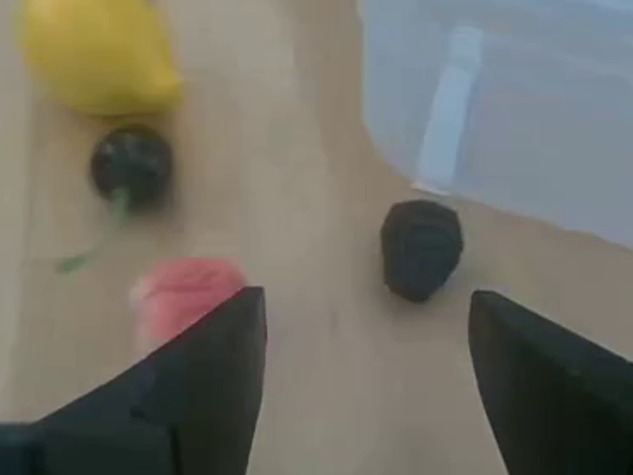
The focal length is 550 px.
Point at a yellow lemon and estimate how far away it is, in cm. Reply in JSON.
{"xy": [94, 38], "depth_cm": 15.2}
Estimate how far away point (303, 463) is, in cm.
12.7
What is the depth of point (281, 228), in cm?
16.1
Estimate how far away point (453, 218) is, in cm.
14.9
